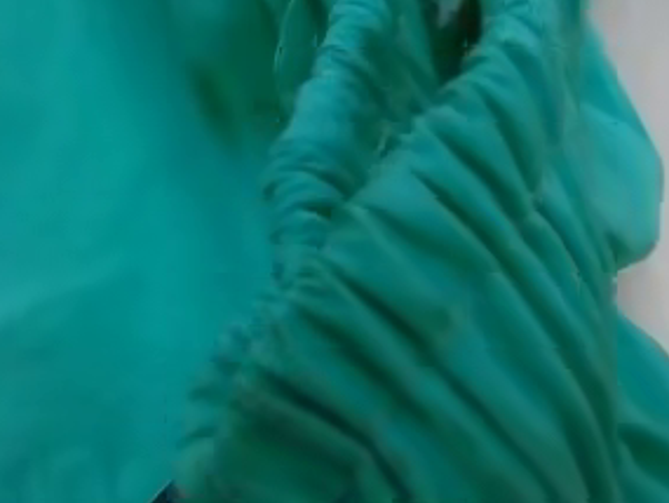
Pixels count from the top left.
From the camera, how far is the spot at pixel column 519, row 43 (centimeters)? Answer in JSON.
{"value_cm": 7.4}
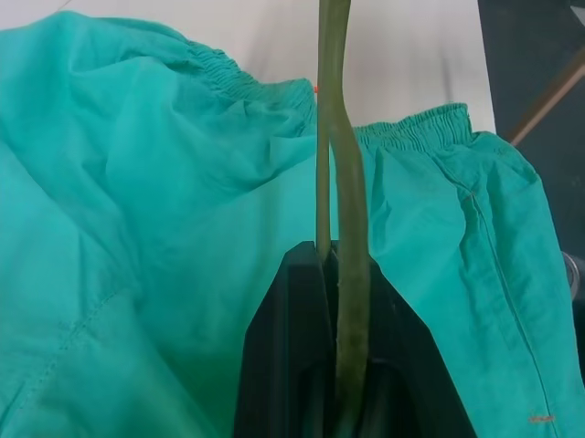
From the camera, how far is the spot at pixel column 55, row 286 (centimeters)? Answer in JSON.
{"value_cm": 13.3}
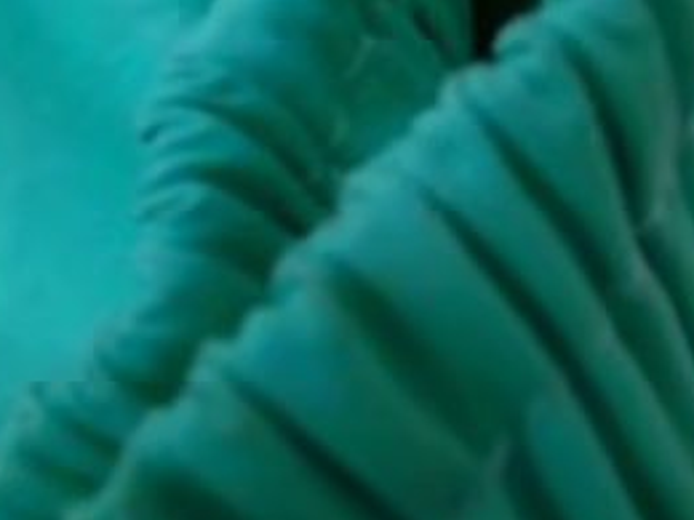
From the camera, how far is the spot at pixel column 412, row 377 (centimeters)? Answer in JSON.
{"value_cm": 5.0}
